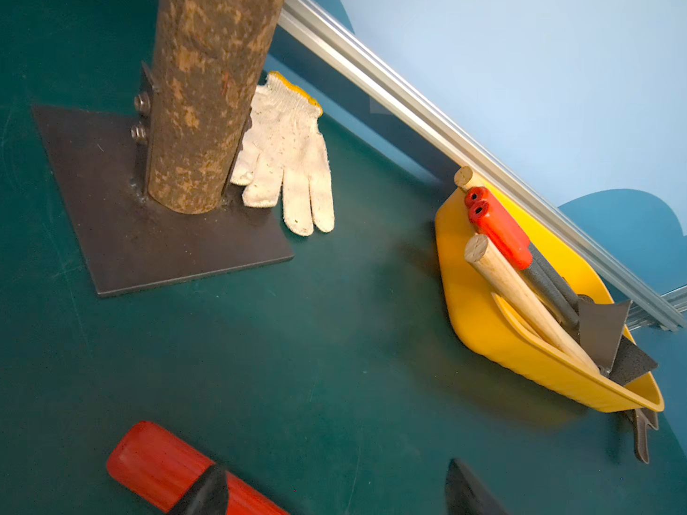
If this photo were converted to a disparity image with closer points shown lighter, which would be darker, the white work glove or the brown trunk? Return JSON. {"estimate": "the white work glove"}
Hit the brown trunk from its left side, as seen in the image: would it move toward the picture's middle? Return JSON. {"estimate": "yes"}
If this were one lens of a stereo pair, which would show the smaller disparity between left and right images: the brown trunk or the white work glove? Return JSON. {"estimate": "the white work glove"}
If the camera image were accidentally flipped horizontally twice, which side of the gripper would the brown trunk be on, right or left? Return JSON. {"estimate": "left"}
